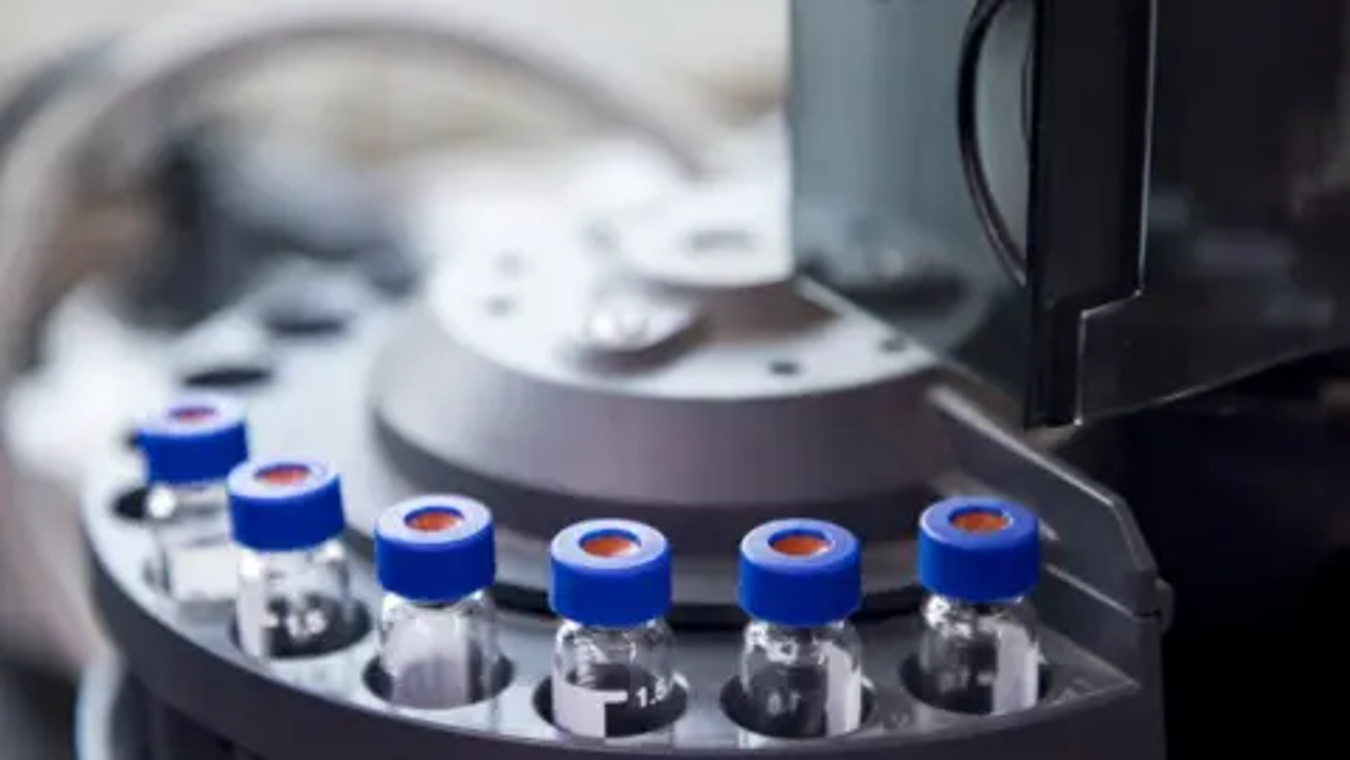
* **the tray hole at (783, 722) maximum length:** 14 millimeters.
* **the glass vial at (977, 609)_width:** 10 millimeters.
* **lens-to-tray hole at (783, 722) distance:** 298 millimeters.
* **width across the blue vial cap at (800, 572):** 11 millimeters.
